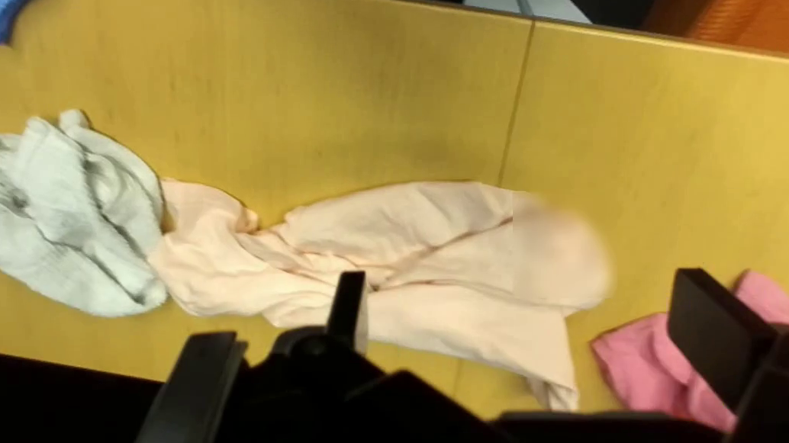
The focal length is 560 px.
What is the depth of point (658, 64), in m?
0.42
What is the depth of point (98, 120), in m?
0.50
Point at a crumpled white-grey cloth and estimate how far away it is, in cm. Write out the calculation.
Pixel: (59, 217)
Edge pixels: (21, 280), (106, 137)
Span in pixels = sqrt((106 - 21)^2 + (280 - 137)^2) = 166 px
Actual span: about 15.3 cm
Depth = focal length * actual span / span in pixels = 560 * 15.3 / 166 = 51.6 cm
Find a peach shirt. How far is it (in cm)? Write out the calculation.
Pixel: (430, 240)
Edge pixels: (168, 203), (579, 311)
Span in pixels = sqrt((579 - 168)^2 + (311 - 203)^2) = 425 px
Actual span: about 39.5 cm
Depth = focal length * actual span / span in pixels = 560 * 39.5 / 425 = 52.0 cm
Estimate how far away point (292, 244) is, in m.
0.52
